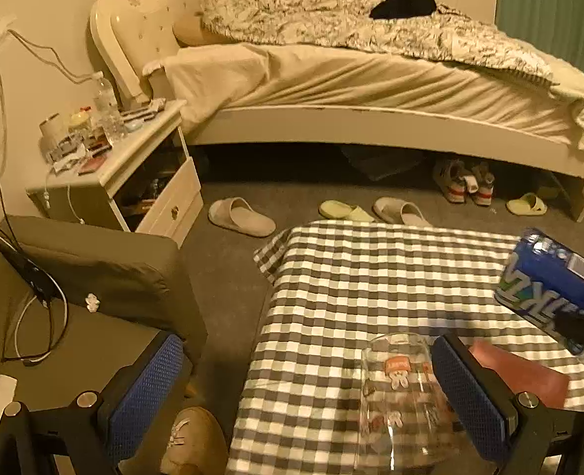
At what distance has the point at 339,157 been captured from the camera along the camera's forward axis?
56.62 inches

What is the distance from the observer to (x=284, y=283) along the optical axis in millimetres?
316

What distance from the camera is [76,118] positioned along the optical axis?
31.48 inches

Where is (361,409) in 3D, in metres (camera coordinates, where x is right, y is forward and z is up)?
(0.056, 0.218, -0.141)

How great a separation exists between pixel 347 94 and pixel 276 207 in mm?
519

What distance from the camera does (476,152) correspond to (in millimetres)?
959

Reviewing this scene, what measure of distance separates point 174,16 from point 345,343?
1.55m

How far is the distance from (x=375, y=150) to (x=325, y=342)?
4.179 feet

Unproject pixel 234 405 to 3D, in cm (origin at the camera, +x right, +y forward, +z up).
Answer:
(-15.1, 68.1, -42.1)

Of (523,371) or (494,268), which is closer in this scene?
(523,371)

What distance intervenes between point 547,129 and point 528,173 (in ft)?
1.52

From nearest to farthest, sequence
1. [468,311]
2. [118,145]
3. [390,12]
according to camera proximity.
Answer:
[468,311] → [118,145] → [390,12]

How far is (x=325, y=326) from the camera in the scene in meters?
0.28

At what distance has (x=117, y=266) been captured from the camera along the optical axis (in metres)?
0.46

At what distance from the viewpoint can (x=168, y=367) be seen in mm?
95

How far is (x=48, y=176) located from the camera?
0.68 meters

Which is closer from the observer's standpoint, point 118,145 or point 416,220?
point 118,145

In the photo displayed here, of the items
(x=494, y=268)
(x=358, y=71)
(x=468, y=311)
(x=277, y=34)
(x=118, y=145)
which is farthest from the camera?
(x=277, y=34)

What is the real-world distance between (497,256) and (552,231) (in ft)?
3.75

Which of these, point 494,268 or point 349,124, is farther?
point 349,124

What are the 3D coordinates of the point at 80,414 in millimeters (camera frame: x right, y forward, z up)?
(-57, 57, -46)

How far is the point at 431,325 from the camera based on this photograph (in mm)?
266

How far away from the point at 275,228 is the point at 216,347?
0.49 metres
